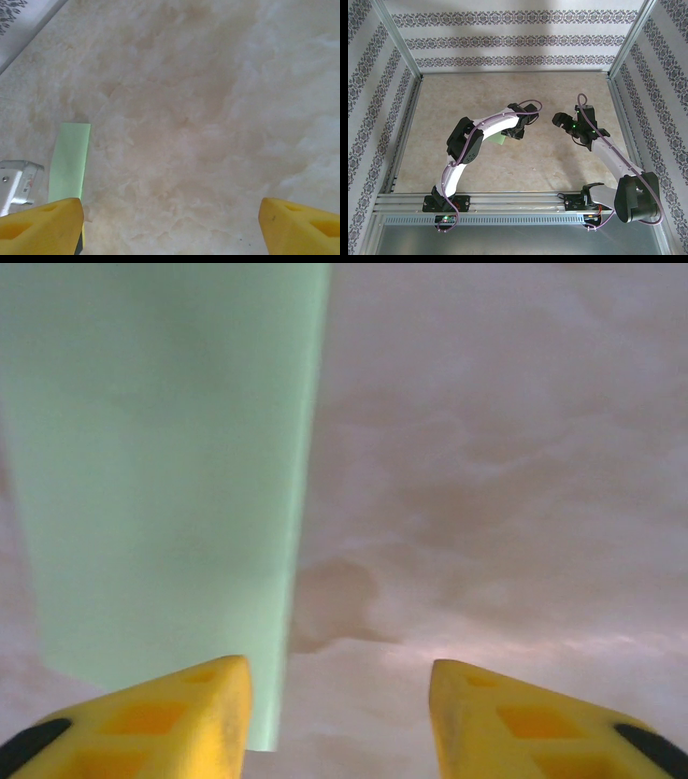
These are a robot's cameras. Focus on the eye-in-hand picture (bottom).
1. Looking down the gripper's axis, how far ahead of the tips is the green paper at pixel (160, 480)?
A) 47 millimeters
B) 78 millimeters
A
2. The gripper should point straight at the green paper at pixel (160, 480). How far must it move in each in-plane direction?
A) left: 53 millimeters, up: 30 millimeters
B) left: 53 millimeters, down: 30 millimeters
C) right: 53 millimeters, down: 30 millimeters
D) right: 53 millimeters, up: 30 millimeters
A
